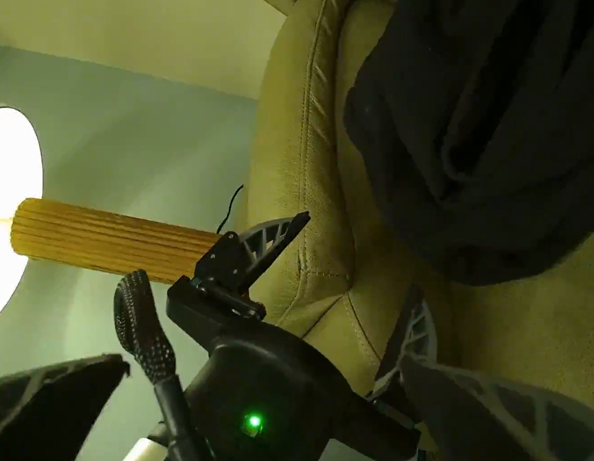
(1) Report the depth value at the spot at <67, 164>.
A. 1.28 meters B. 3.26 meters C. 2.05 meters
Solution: A. 1.28 meters
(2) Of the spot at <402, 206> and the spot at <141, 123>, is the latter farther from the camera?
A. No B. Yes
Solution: B. Yes
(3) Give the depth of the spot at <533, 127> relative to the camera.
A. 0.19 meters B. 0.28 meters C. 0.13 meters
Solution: A. 0.19 meters
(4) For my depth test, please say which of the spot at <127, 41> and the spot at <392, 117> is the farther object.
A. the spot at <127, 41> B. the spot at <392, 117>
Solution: A. the spot at <127, 41>
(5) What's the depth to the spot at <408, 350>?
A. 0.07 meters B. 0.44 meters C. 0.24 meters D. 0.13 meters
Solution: C. 0.24 meters
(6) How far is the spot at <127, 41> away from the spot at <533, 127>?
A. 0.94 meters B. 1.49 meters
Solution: B. 1.49 meters
